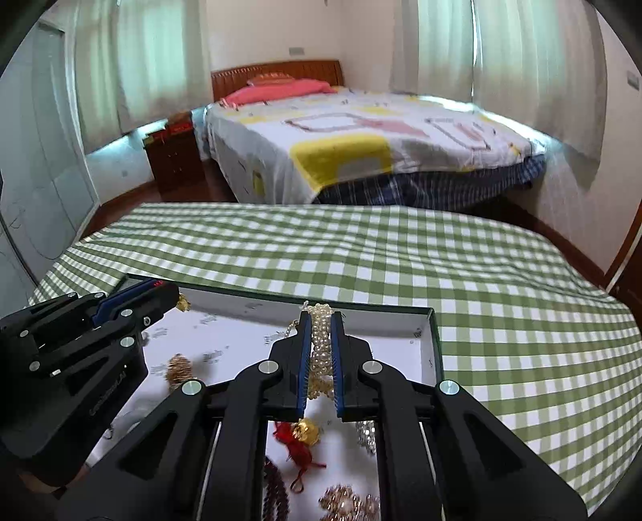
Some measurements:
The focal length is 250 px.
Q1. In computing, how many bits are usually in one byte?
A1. Eight

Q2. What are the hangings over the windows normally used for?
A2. Blocking light and giving privacy

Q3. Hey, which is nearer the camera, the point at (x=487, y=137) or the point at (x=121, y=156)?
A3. point at (x=487, y=137)

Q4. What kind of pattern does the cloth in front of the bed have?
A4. It has a green and white checked pattern.

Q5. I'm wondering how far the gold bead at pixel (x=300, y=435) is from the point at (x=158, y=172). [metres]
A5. 2.188

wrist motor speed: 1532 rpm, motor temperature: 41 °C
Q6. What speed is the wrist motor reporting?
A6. The wrist motor is reporting 1532 rpm.

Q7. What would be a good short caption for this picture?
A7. Gripper over a jewelry tray in a bedroom

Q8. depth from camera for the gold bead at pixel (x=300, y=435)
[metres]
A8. 0.133

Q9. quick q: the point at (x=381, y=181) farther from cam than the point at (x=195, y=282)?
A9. yes

